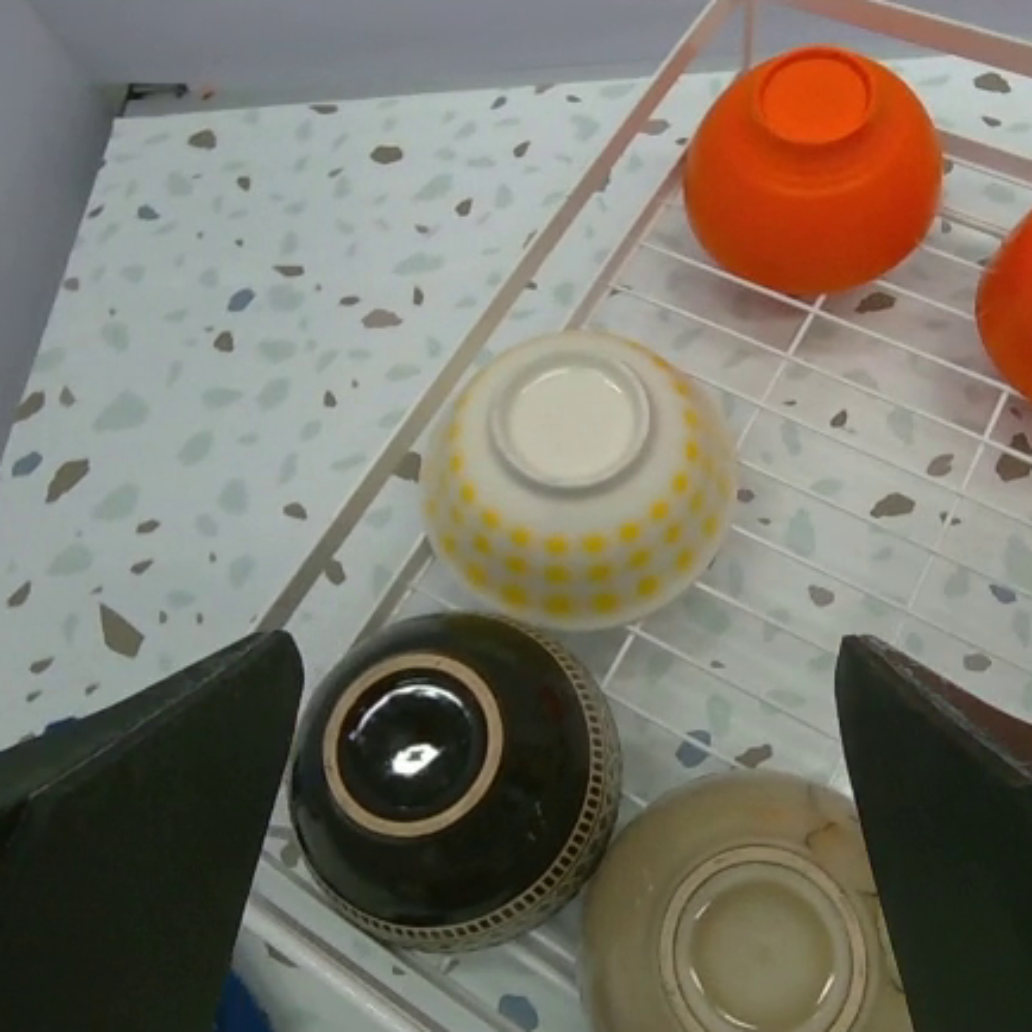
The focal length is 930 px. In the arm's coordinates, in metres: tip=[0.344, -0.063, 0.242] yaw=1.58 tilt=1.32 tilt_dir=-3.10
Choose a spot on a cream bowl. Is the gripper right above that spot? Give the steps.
Cream bowl: pixel (579, 464)
Going straight down, the gripper lands at: (635, 811)
Offset right in the image ≈ -0.016 m
Offset up in the image ≈ 0.106 m
Image right, in the arm's axes = (cos(yaw), sin(yaw)) = (cos(1.58), sin(1.58)) = (-0.009, 1.000)
Image up, in the arm's axes = (-sin(yaw), cos(yaw)) = (-1.000, -0.009)
Move = offset right · image right + offset up · image up = -0.016 · (-0.009, 1.000) + 0.106 · (-1.000, -0.009) = (-0.106, -0.017) m
Target = tip + move = (0.344, -0.063) + (-0.106, -0.017) = (0.238, -0.080) m
Distance to move = √((-0.106)² + (-0.017)²) = 0.107 m
Lined up (within 0.02 m)? 0.107 ≥ 0.02, so no
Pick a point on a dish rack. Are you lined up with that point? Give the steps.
Dish rack: pixel (921, 512)
Going straight down, the gripper lands at: (635, 811)
Offset right in the image ≈ 0.117 m
Offset up in the image ≈ 0.134 m
Image right, in the arm's axes = (cos(yaw), sin(yaw)) = (cos(1.58), sin(1.58)) = (-0.009, 1.000)
Image up, in the arm's axes = (-sin(yaw), cos(yaw)) = (-1.000, -0.009)
Move = offset right · image right + offset up · image up = 0.117 · (-0.009, 1.000) + 0.134 · (-1.000, -0.009) = (-0.135, 0.116) m
Target = tip + move = (0.344, -0.063) + (-0.135, 0.116) = (0.209, 0.053) m
Distance to move = √((-0.135)² + 0.116²) = 0.178 m
Lined up (within 0.02 m)? 0.178 ≥ 0.02, so no
